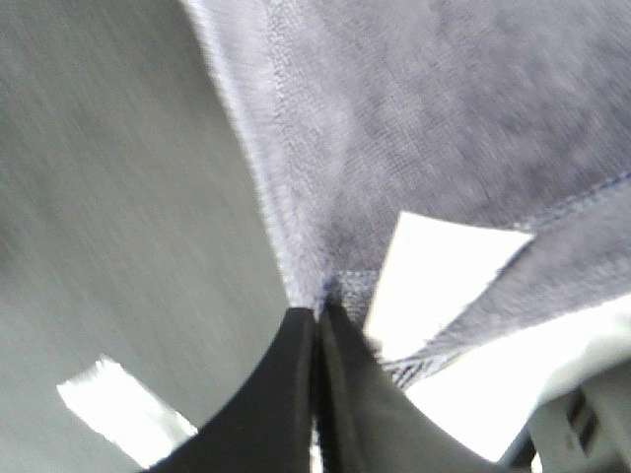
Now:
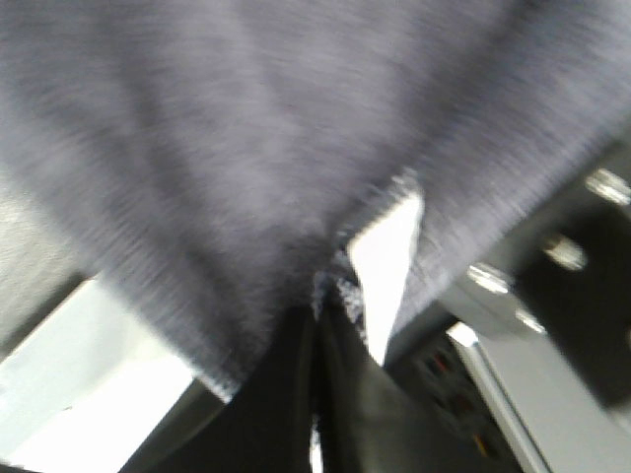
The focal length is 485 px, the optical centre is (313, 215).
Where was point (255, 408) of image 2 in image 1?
on the gripper
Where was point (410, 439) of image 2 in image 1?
on the gripper
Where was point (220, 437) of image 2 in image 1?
on the gripper
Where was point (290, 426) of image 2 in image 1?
on the gripper
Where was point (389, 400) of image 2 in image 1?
on the gripper
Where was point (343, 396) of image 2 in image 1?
on the gripper
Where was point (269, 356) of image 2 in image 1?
on the gripper
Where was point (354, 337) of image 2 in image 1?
on the gripper
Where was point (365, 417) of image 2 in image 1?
on the gripper
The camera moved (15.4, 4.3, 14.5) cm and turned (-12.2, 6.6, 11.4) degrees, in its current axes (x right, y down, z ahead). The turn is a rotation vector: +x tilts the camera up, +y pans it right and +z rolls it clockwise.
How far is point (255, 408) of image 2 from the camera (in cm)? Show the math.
Same point in image 1: it moves with the camera, so can't triangulate
Depth: about 7.5 cm
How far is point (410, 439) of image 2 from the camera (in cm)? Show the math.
Same point in image 1: it moves with the camera, so can't triangulate
Depth: about 6.6 cm
